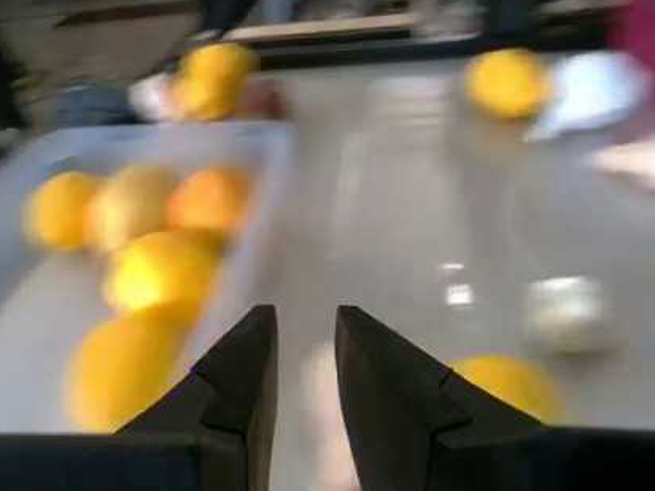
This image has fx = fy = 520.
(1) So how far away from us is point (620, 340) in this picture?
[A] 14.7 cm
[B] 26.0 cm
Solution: [B] 26.0 cm
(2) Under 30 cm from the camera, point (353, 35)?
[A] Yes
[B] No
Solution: [B] No
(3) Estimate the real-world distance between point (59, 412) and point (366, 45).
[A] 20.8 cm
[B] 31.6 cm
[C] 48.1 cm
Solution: [C] 48.1 cm
